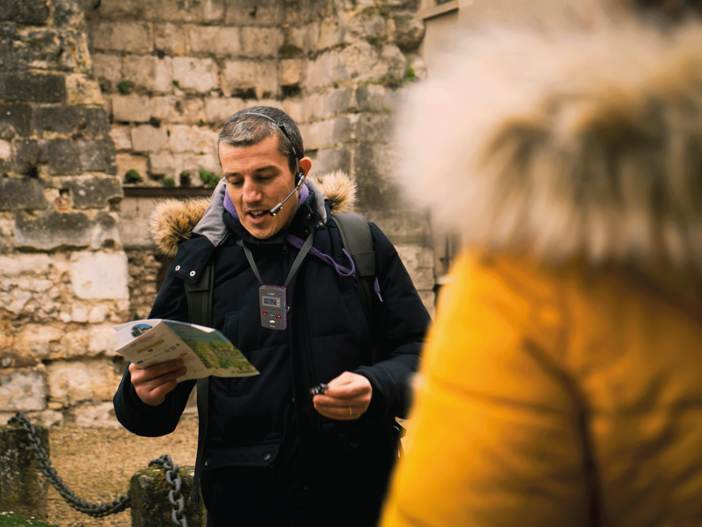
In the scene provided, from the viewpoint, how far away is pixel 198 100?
8.39m

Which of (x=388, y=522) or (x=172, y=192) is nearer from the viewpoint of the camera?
(x=388, y=522)

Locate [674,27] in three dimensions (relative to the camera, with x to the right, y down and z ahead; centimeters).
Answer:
(37, -27, 72)

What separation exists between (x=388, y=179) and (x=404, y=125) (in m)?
7.03

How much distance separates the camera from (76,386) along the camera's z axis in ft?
20.8

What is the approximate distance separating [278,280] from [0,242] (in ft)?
16.7

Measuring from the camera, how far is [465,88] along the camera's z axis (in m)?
0.78

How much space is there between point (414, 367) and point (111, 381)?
207 inches

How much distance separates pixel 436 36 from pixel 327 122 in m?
1.78

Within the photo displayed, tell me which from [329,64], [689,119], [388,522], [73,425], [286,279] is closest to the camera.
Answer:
[689,119]

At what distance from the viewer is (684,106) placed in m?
0.67

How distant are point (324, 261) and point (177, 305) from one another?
0.51 meters

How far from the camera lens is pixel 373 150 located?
25.6ft

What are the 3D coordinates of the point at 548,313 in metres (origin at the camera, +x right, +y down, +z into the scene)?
(0.22, 0.06, 0.70)

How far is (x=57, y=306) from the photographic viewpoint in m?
6.26

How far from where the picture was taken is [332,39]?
808 cm

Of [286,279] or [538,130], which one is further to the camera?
[286,279]

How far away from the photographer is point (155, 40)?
820 centimetres

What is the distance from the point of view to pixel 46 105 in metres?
6.20

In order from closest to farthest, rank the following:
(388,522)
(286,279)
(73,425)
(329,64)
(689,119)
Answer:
(689,119) < (388,522) < (286,279) < (73,425) < (329,64)

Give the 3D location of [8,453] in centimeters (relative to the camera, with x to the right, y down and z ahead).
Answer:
(-212, 118, 392)

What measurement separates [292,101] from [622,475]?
28.0ft
